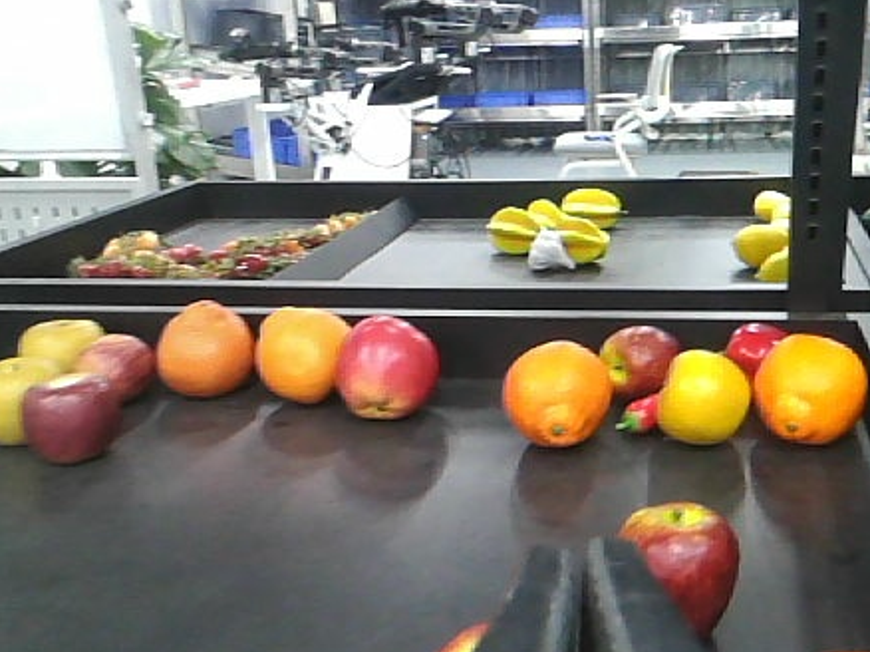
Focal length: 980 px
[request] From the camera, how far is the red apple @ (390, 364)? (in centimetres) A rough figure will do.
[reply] 89 centimetres
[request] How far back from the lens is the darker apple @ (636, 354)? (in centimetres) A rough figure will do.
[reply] 90 centimetres
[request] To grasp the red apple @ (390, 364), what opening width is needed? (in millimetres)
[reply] 92 millimetres
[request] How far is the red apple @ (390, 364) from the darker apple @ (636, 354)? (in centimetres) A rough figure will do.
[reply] 22 centimetres
